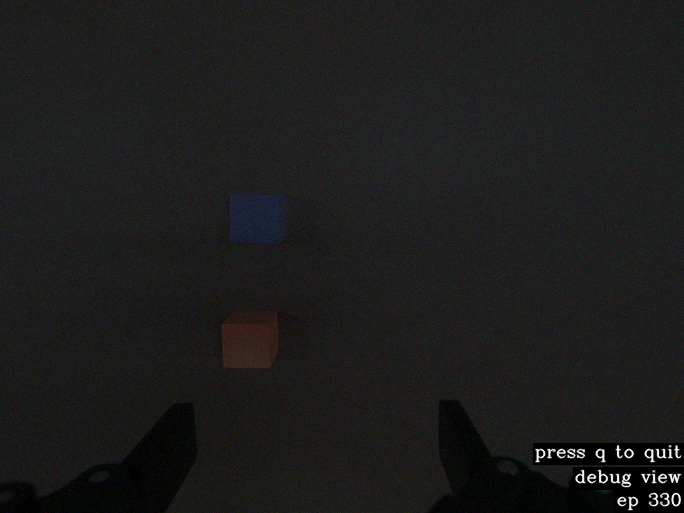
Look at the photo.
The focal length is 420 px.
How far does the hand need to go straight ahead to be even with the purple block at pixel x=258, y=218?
34.9 cm
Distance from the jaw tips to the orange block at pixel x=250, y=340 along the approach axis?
36.4 cm
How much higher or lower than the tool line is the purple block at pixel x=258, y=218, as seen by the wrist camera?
Up: 6.8 cm
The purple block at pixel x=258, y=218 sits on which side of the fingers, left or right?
Left
